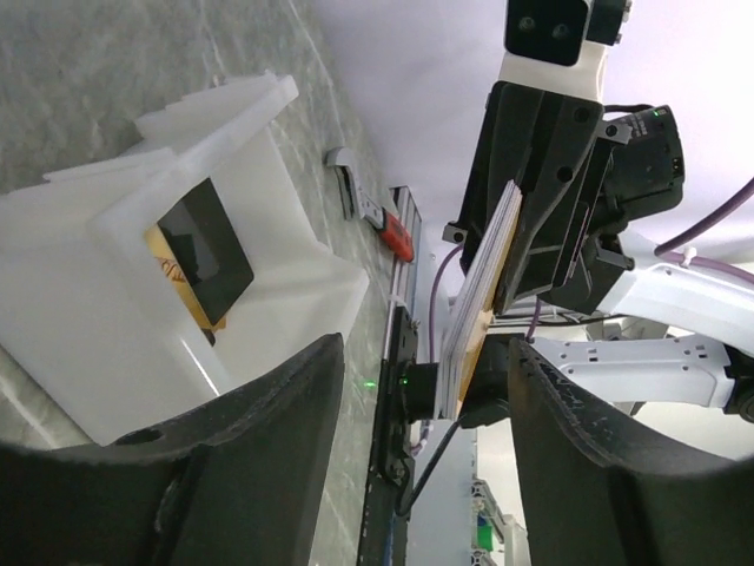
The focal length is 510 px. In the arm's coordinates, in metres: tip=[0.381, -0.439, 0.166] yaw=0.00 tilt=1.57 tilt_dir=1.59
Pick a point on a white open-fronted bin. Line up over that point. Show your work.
White open-fronted bin: pixel (60, 283)
Going straight down, the gripper lands at: (133, 388)
Error right in the picture ≈ -0.041 m
Error up in the picture ≈ 0.012 m
Picture right, in the arm's axes = (cos(yaw), sin(yaw)) = (cos(0.00), sin(0.00)) = (1.000, 0.000)
Picture up, in the arm's axes = (-sin(yaw), cos(yaw)) = (0.000, 1.000)
Move = error right · picture right + error up · picture up = -0.041 · (1.000, 0.000) + 0.012 · (0.000, 1.000) = (-0.041, 0.012) m
New position = tip + move = (0.381, -0.439) + (-0.041, 0.012) = (0.340, -0.427) m
Distance to move = √((-0.041)² + 0.012²) = 0.043 m
Lined up before moving (within 0.02 m)? 0.043 ≥ 0.02, so no
